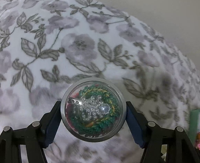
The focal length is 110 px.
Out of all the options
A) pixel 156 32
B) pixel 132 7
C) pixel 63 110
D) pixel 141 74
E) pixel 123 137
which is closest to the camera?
pixel 63 110

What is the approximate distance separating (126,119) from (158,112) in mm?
129

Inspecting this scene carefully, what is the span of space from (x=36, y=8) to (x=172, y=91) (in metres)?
0.400

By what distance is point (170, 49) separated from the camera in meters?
0.276

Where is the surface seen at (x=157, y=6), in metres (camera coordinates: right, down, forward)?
(0.176, -0.216, 0.222)

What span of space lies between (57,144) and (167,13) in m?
0.414

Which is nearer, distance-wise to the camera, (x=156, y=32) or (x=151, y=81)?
(x=151, y=81)

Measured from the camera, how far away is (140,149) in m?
0.156

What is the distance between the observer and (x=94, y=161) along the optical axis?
13.0cm

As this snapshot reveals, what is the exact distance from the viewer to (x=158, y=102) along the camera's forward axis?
19.8 centimetres

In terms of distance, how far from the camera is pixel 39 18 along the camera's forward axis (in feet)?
0.586

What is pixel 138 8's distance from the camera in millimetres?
251

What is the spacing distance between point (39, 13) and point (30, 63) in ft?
0.460

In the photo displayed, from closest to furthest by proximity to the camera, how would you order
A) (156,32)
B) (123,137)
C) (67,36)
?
(123,137) → (67,36) → (156,32)

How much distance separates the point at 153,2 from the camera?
216 mm

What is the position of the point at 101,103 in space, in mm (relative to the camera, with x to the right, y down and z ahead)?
(2, 22, 106)

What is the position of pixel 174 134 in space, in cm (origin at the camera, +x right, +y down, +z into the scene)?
(6.2, 4.4, 6.3)

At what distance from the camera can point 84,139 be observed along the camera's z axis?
9.3 cm

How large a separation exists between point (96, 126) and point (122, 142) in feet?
0.290

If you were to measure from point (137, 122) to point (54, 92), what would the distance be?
121 mm

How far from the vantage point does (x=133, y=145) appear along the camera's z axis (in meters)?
0.156

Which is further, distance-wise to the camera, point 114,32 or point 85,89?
point 114,32

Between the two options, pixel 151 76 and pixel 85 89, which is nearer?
pixel 85 89
